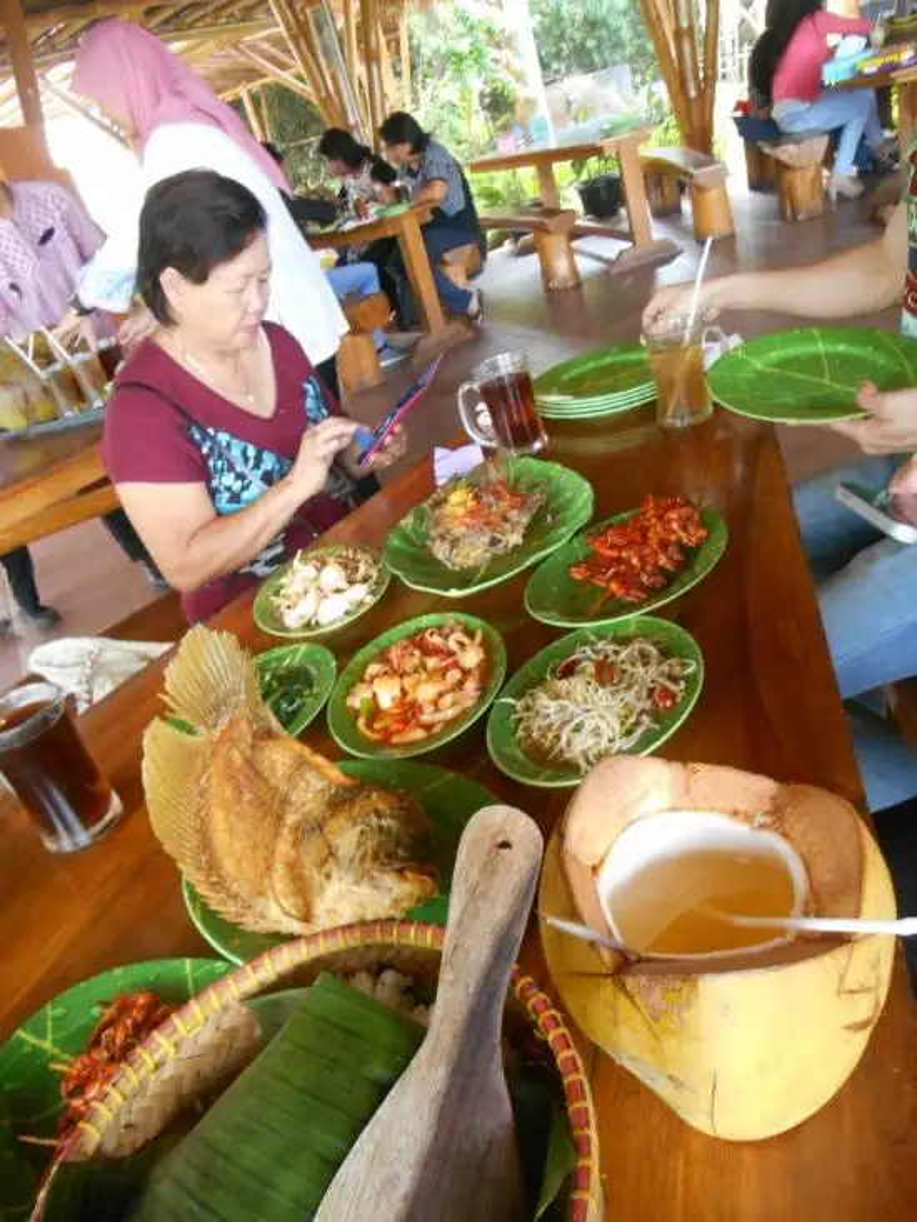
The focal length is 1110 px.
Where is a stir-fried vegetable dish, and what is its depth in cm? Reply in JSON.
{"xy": [599, 701], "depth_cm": 78.5}
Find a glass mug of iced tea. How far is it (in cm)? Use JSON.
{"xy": [681, 369], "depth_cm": 114.9}
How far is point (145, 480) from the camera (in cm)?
124.6
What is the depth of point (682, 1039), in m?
0.505
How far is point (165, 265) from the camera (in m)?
1.238
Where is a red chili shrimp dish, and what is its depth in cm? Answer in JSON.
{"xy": [420, 684], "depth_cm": 87.8}
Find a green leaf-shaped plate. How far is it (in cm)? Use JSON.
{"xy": [392, 774], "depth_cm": 79.0}
